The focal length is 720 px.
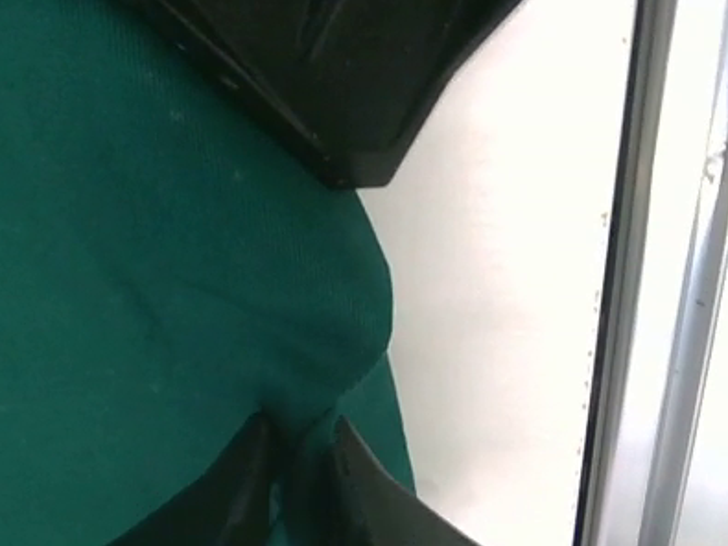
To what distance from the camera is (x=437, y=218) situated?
176mm

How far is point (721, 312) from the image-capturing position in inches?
6.98

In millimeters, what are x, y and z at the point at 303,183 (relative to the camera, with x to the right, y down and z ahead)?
(-11, -16, 131)

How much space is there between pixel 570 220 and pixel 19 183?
0.399 feet

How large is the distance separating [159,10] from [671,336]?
0.144 metres

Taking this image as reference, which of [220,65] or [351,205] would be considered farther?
[351,205]

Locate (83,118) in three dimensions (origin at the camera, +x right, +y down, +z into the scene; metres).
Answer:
(-0.053, -0.029, 0.135)

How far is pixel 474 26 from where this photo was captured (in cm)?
10.3

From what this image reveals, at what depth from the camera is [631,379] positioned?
0.186 m

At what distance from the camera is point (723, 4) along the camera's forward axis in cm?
15.5

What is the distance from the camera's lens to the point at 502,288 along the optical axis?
0.593 feet

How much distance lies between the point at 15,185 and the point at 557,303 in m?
0.127

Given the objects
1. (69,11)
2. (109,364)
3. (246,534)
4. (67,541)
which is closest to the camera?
(246,534)

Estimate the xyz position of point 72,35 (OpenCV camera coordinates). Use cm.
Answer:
(-5.2, -4.2, 12.8)

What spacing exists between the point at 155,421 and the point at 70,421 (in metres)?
0.021

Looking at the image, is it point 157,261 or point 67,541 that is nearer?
point 157,261

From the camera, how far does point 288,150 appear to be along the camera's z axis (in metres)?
0.118

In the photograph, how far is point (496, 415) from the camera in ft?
0.634

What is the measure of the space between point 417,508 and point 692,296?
11.1 centimetres

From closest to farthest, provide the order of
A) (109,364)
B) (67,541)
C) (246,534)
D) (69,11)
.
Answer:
1. (246,534)
2. (69,11)
3. (109,364)
4. (67,541)

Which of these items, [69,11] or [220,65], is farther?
[69,11]

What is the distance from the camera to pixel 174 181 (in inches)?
5.35
